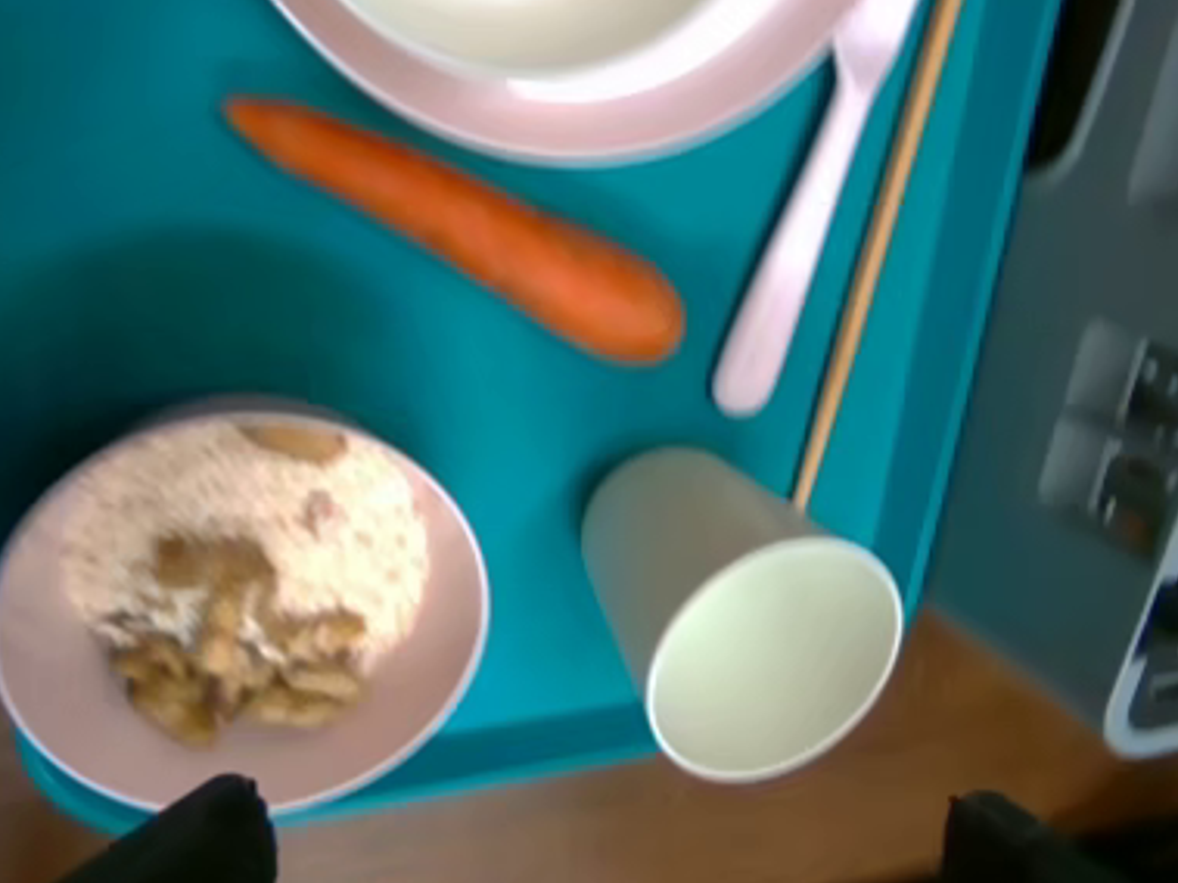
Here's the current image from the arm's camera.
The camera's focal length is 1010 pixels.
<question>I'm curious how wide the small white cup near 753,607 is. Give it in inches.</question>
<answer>2.7 in.</answer>
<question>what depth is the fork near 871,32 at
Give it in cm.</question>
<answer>28.3 cm.</answer>
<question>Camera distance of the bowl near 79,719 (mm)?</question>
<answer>258 mm.</answer>
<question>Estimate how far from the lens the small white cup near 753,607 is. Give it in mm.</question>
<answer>286 mm.</answer>
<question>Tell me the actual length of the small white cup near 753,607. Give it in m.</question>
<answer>0.099 m.</answer>
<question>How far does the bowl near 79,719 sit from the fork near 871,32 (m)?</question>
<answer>0.283 m.</answer>
